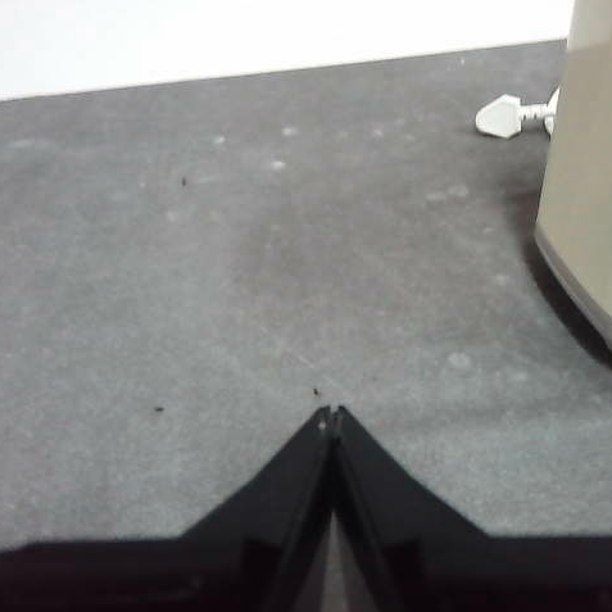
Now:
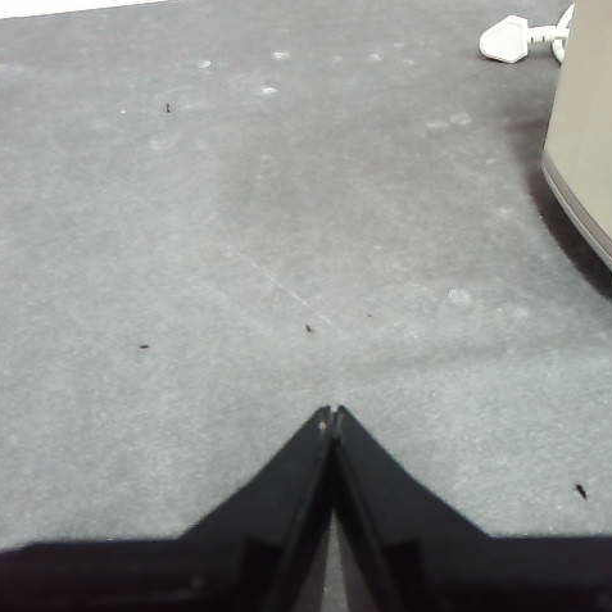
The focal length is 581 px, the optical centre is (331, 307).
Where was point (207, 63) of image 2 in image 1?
[221, 139]
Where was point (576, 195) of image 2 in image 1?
[567, 265]
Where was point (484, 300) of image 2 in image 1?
[483, 364]
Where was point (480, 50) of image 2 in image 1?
[476, 127]
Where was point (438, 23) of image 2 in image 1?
[436, 101]
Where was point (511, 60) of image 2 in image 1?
[505, 136]
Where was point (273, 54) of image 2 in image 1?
[283, 130]
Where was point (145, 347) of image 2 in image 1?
[160, 409]
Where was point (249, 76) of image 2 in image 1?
[260, 151]
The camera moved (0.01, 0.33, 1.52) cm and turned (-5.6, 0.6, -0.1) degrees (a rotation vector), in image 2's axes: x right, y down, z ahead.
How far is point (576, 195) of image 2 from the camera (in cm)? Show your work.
Match in image 1: (567, 265)
Lens distortion: small
Corrected for the turn = (567, 265) rotated by (5.6, -0.6, 0.1) degrees = (563, 208)
Parallax in x = 563 - 576 = -13 px
Pixels from centre = 563 - 331 = 232 px
Depth = (focal length * move right - pixels from centre * move ahead) / parallax = (581 * 0.01 - 232 * 1.52) / (-13) = (5.81 - 352.64) / (-13) = -346.83 / (-13) = 26.7 cm
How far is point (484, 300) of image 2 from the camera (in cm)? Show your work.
Match in image 1: (483, 364)
Lens distortion: small
Corrected for the turn = (483, 364) rotated by (5.6, -0.6, 0.1) degrees = (476, 307)
Parallax in x = 476 - 484 = -8 px, too small to triangulate
Depth: about 26.8 cm
